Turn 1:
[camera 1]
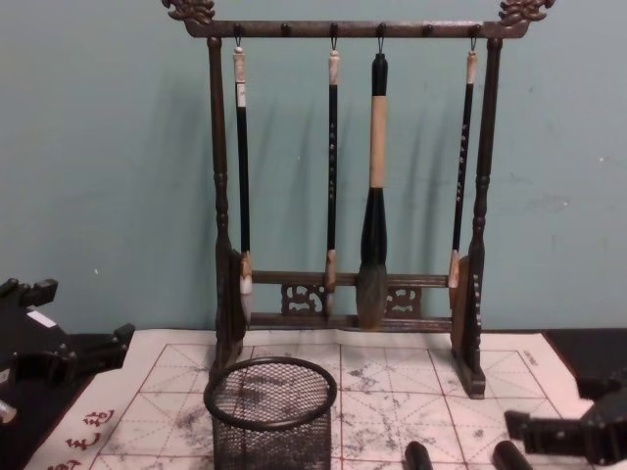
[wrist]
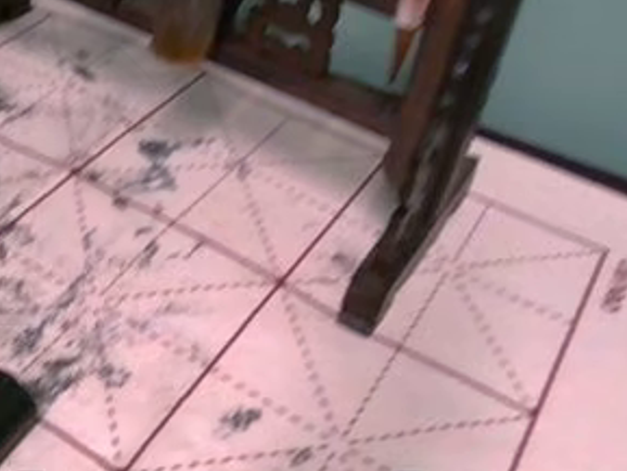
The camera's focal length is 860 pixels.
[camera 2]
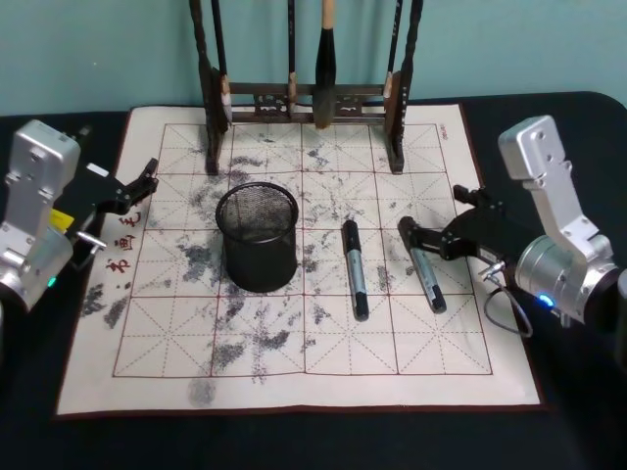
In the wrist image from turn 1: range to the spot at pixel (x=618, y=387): 12.6 inches
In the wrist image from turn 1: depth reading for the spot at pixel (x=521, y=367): 12.6 inches
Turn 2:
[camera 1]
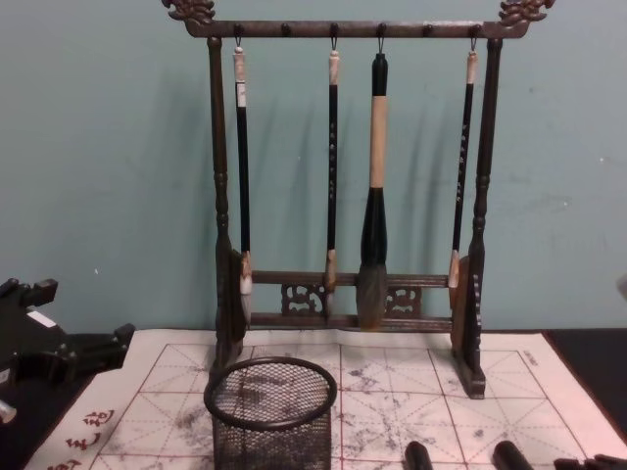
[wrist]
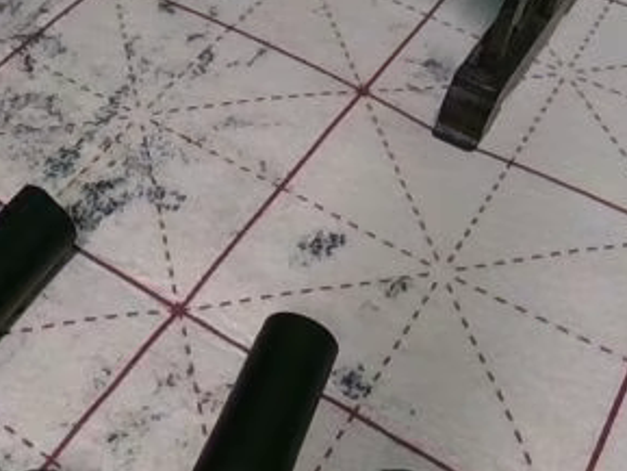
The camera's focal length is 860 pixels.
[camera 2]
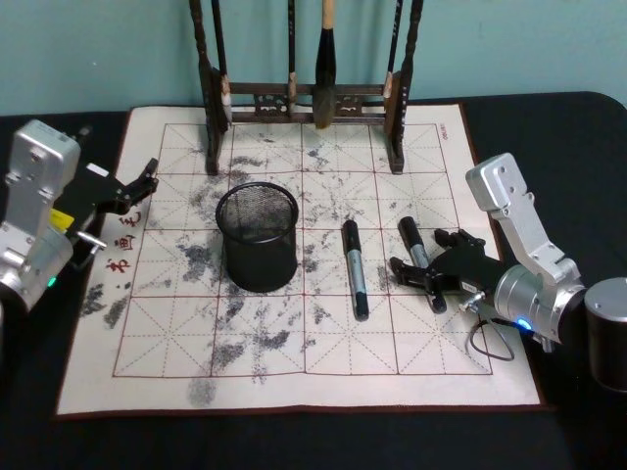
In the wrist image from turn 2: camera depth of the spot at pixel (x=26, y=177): 9.4 inches
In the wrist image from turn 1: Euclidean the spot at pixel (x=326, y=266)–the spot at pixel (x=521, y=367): 3.1 inches
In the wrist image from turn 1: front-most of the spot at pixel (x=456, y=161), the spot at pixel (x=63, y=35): the spot at pixel (x=456, y=161)
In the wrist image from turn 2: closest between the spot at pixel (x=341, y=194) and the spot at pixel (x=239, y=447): the spot at pixel (x=239, y=447)
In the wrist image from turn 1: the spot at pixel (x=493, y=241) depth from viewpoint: 14.5 inches
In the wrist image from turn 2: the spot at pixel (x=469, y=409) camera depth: 8.2 inches
